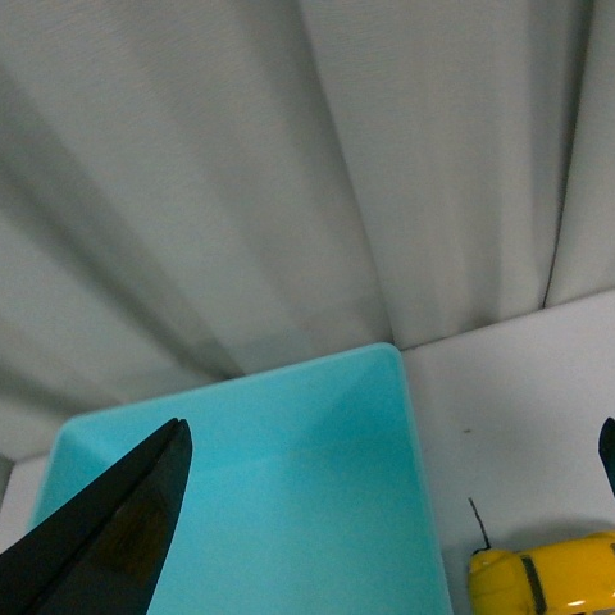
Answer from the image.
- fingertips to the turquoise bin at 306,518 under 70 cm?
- yes
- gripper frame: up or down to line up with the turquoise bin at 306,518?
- down
